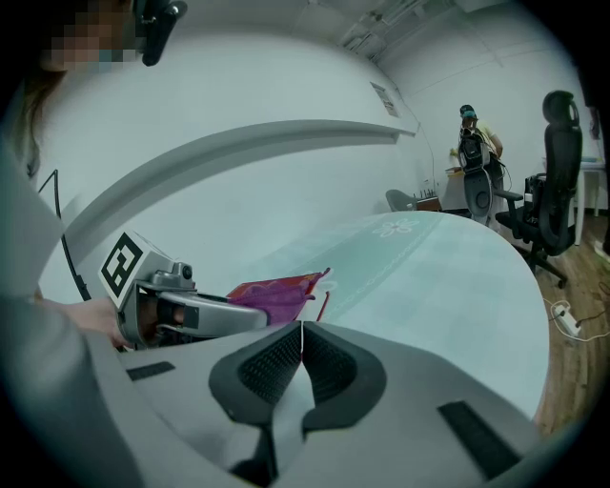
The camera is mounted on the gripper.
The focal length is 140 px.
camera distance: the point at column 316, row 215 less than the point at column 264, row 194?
no
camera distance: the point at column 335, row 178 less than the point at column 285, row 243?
no
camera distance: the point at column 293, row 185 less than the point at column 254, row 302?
no
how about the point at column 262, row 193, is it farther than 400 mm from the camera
yes
